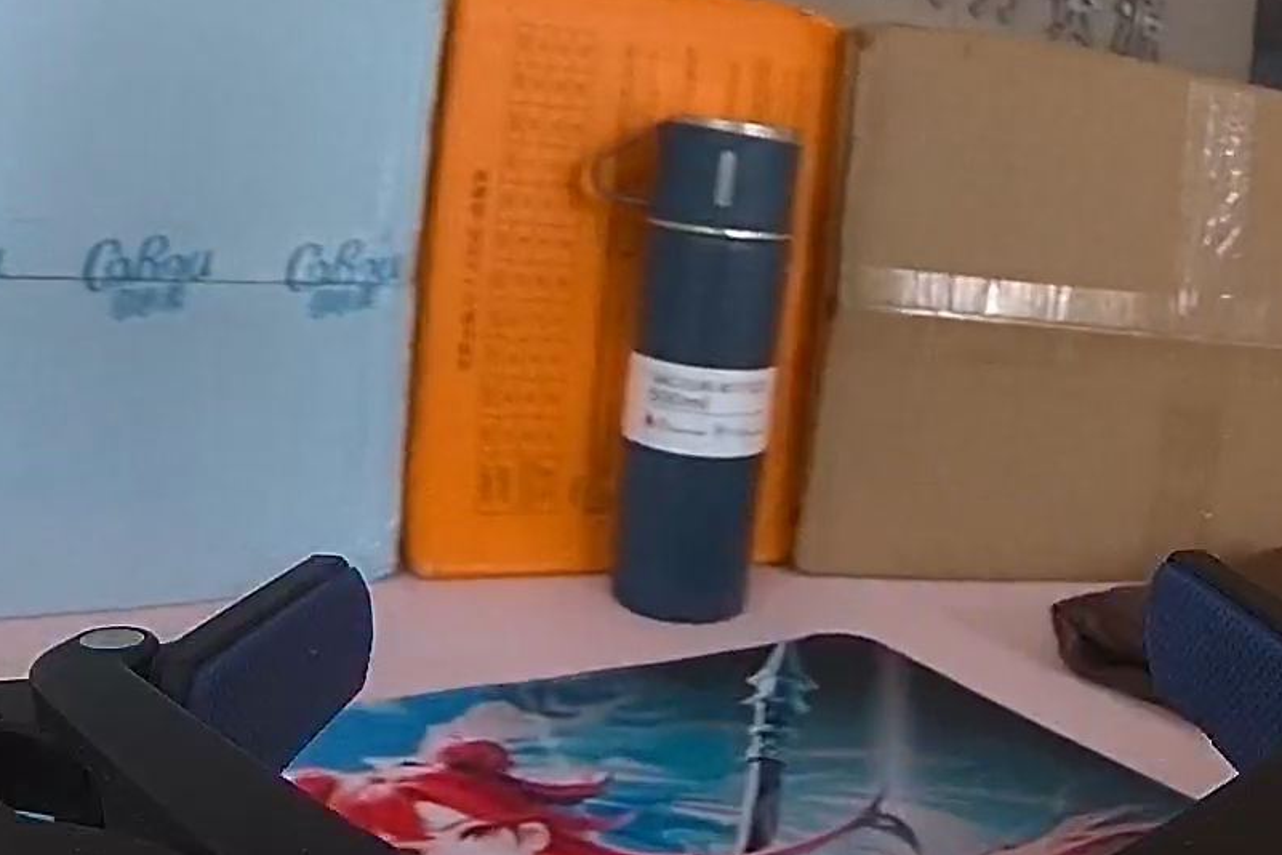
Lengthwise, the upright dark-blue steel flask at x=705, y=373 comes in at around 22.8 centimetres.
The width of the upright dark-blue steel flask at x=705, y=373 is 6.5 centimetres.
